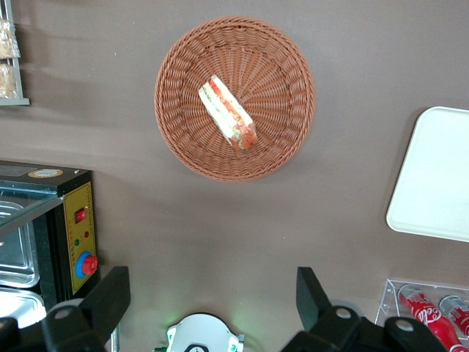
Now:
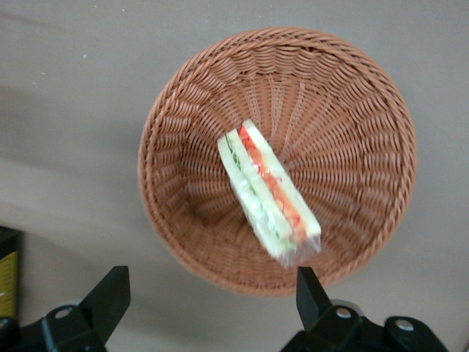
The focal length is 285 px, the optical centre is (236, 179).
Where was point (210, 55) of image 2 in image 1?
[184, 40]
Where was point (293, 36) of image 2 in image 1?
[228, 21]
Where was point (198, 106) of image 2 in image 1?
[184, 72]
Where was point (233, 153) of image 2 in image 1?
[207, 94]
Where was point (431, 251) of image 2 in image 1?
[347, 143]
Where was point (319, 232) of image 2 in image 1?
[251, 122]
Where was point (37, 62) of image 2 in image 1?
[88, 62]
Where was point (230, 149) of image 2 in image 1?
[205, 93]
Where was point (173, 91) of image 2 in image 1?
[167, 64]
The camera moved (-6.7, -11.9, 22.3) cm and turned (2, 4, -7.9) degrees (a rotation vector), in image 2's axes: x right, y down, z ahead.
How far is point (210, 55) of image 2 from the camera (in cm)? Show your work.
In image 1: (184, 40)
Lens distortion: small
With the camera's turn undone = (184, 40) rotated by (-2, -4, 7.9) degrees = (183, 43)
Disparity in x = 183 - 210 = -27 px
Pixels from centre = 183 - 236 = -53 px
Depth = (focal length * move right - pixels from centre * move ahead) / disparity = (285 * (-6.7) - (-53) * 22.3) / (-27) = (-1909.5 - (-1181.9)) / (-27) = -727.6 / (-27) = 26.9 cm
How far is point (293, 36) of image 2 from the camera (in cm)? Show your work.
In image 1: (228, 21)
Lens distortion: small
With the camera's turn undone = (228, 21) rotated by (-2, -4, 7.9) degrees = (229, 33)
Disparity in x = 229 - 293 = -64 px
Pixels from centre = 229 - 236 = -7 px
Depth = (focal length * move right - pixels from centre * move ahead) / disparity = (285 * (-6.7) - (-7) * 22.3) / (-64) = (-1909.5 - (-156.1)) / (-64) = -1753.4 / (-64) = 27.4 cm
